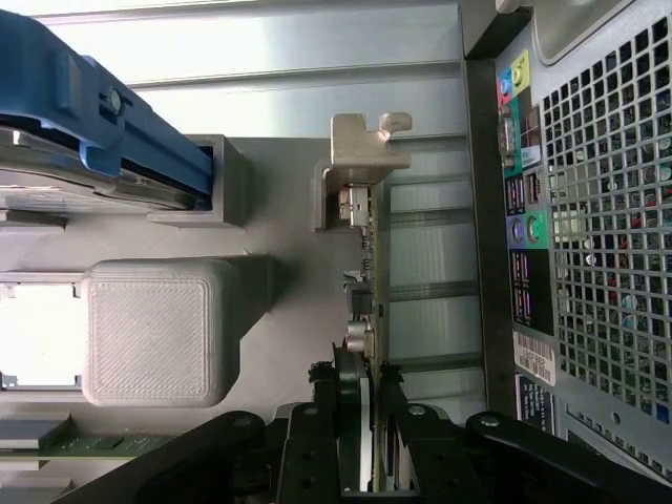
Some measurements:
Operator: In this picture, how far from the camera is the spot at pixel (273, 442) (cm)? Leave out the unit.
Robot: 9.9
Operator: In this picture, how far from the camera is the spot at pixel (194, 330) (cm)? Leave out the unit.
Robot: 7.8
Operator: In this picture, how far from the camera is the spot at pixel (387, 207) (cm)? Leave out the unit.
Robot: 21.9
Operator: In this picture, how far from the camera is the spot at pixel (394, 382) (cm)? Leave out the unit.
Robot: 13.8
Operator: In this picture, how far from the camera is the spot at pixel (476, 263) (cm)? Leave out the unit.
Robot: 22.3
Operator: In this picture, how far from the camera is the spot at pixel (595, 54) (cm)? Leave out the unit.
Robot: 13.3
